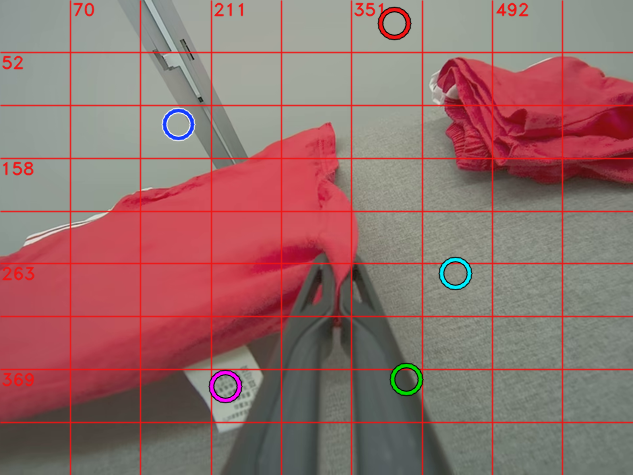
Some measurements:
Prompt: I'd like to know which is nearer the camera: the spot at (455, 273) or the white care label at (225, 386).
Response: the white care label at (225, 386)

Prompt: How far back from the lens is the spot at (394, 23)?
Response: approx. 57.8 cm

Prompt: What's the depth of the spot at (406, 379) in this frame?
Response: approx. 6.2 cm

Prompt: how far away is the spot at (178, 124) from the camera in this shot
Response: approx. 65.5 cm

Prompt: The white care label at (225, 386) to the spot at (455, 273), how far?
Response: approx. 13.0 cm

